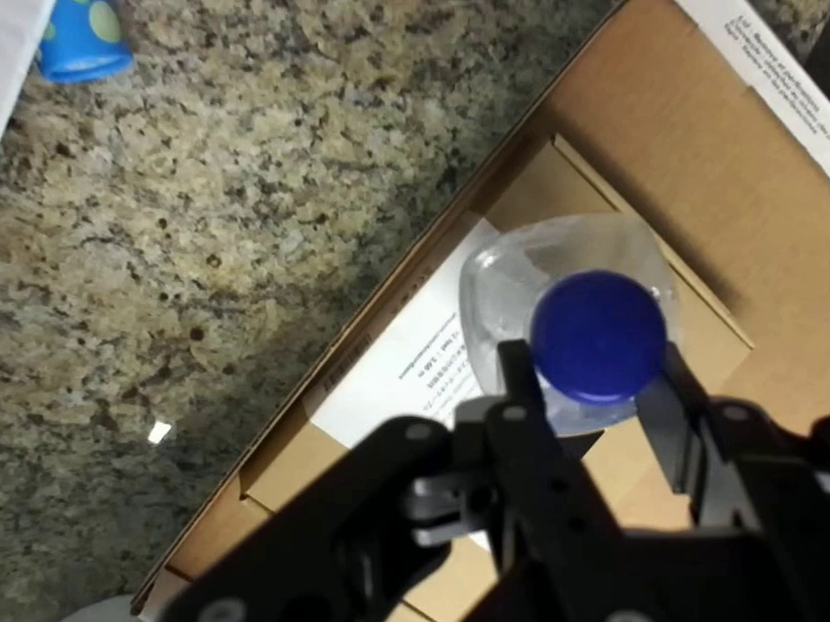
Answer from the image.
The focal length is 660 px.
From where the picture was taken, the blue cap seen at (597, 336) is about 15.3 cm away.
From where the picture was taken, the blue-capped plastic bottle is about 15.7 cm away.
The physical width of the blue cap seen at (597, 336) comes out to 3.2 cm.
